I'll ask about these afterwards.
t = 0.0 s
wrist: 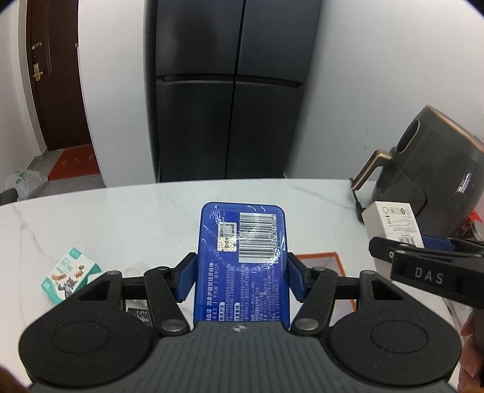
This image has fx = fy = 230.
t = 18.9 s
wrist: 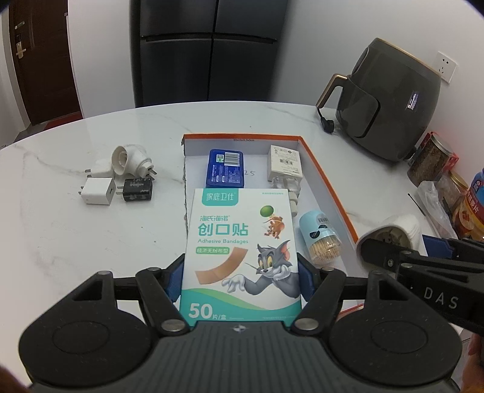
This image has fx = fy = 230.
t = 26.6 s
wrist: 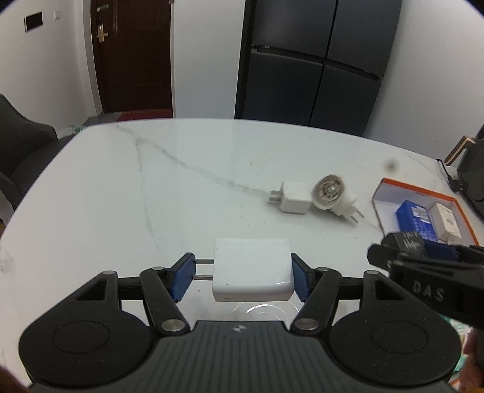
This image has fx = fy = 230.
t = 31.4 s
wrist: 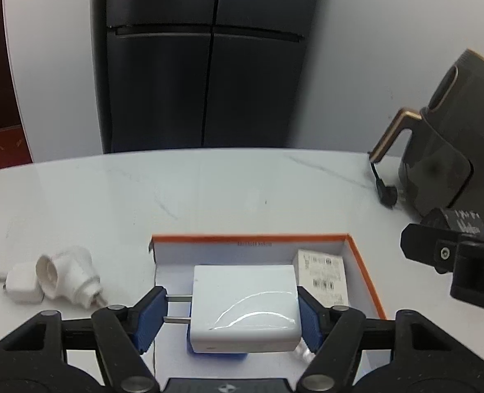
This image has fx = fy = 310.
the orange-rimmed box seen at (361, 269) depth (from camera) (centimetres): 33
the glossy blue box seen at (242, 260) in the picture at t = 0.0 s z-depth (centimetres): 13
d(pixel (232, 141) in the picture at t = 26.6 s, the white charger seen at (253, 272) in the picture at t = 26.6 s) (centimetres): 37
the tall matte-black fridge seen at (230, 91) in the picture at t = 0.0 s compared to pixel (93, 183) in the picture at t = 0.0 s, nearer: tall matte-black fridge seen at (230, 91) in the picture at t = 0.0 s
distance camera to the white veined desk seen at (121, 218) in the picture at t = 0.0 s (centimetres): 41
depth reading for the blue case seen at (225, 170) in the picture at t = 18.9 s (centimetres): 35
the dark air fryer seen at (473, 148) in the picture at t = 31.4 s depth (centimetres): 36
